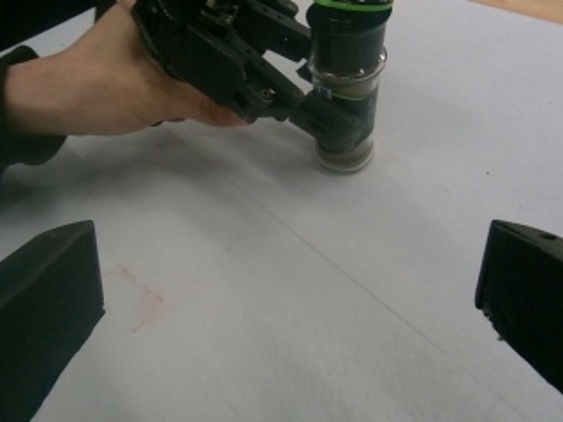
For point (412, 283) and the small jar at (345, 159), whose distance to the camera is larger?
The small jar at (345, 159).

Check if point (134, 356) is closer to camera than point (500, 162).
Yes.

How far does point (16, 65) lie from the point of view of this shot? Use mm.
Roughly 215 mm.

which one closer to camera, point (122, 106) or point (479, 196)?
Point (122, 106).

